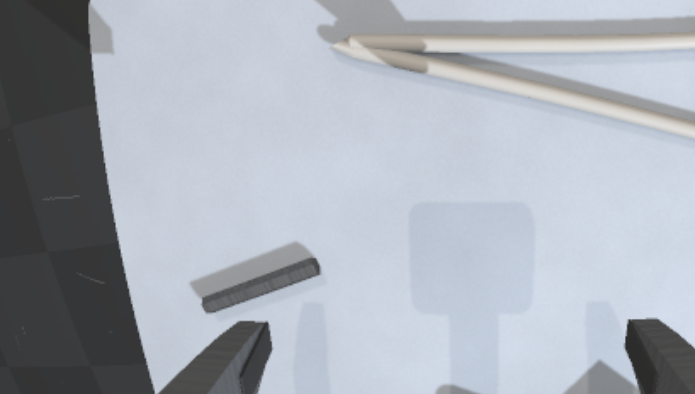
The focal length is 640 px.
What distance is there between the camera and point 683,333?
7.54 inches

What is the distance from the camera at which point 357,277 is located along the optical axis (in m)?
0.21

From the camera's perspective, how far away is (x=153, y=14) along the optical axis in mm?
195

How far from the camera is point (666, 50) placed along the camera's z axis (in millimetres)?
167

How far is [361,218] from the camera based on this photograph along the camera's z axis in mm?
201

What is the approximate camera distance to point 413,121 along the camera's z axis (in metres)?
0.19
